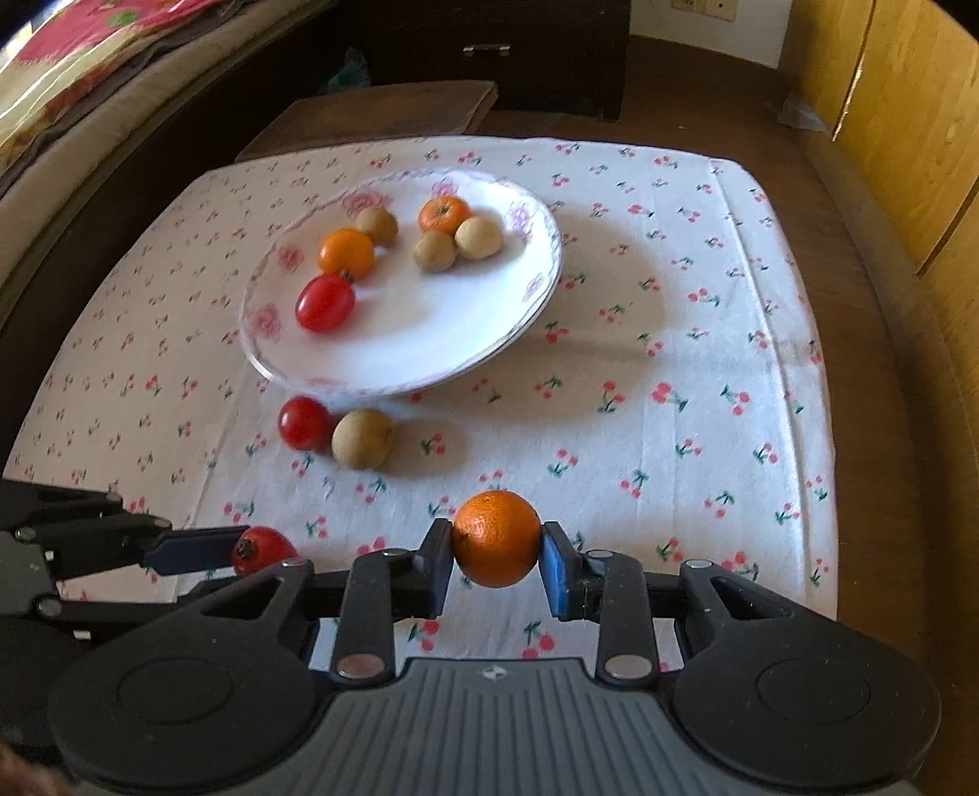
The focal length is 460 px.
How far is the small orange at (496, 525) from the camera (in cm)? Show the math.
True span: about 3.0 cm
Opposite edges: (496, 490), (496, 587)
Span in pixels = 587 - 490 = 97 px
Depth = focal length * true span / span in pixels = 460 * 3.0 / 97 = 14.2 cm
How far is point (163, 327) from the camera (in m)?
0.28
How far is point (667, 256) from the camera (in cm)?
26.3
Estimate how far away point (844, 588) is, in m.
0.40
